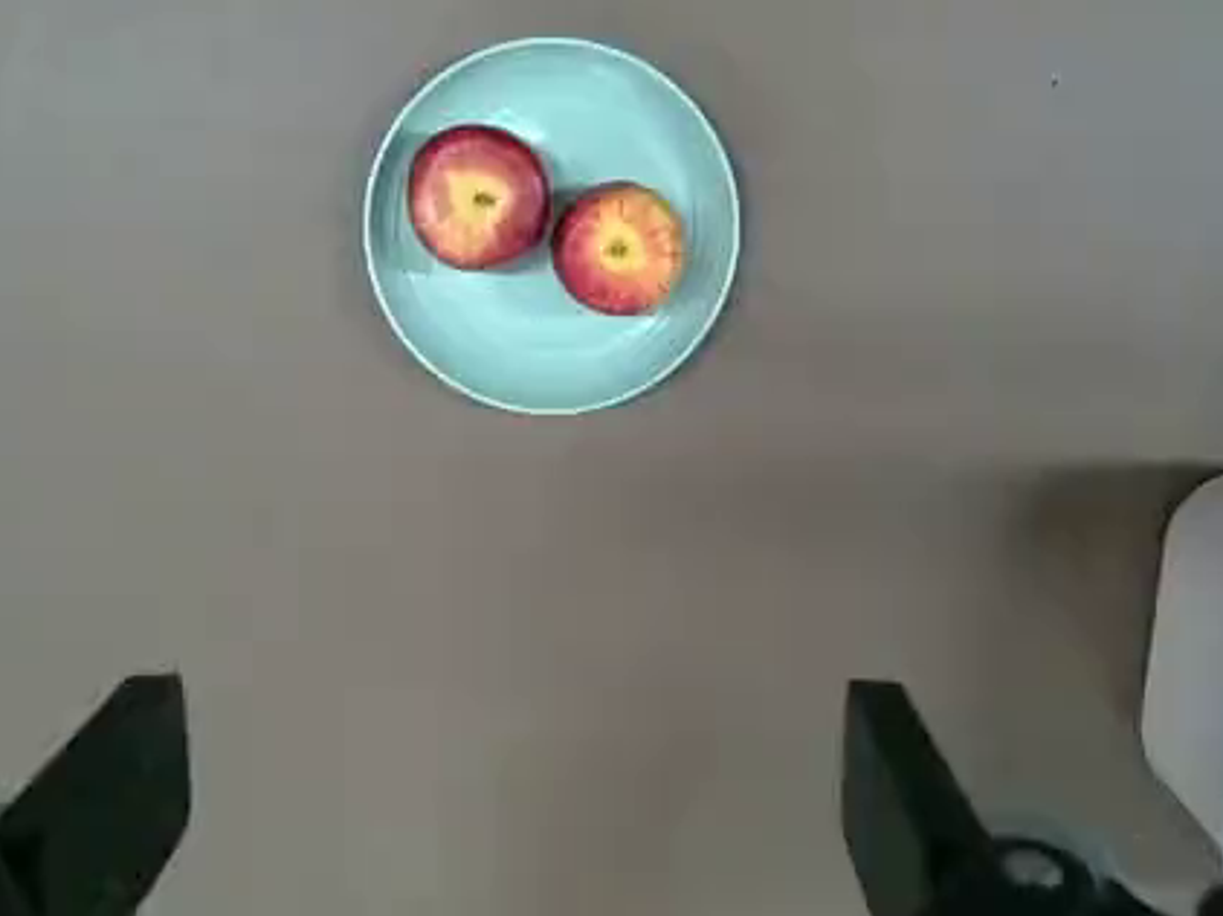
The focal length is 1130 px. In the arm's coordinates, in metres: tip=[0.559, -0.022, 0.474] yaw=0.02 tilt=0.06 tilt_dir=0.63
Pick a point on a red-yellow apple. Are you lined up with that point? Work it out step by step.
Red-yellow apple: pixel (476, 178)
Going straight down, the gripper lands at: (540, 346)
Offset right in the picture ~ -0.029 m
Offset up in the picture ~ 0.088 m
Picture right, in the arm's axes = (cos(yaw), sin(yaw)) = (cos(0.02), sin(0.02)) = (1.000, 0.020)
Picture up, in the arm's axes = (-sin(yaw), cos(yaw)) = (-0.020, 1.000)
Move = offset right * picture right + offset up * picture up = -0.029 * (1.000, 0.020) + 0.088 * (-0.020, 1.000) = (-0.031, 0.087) m
New position = tip + move = (0.559, -0.022) + (-0.031, 0.087) = (0.528, 0.065) m
Length of the move = sqrt((-0.031)**2 + 0.087**2) = 0.092 m
Lined up (within 0.02 m)? 0.092 >= 0.02, so no
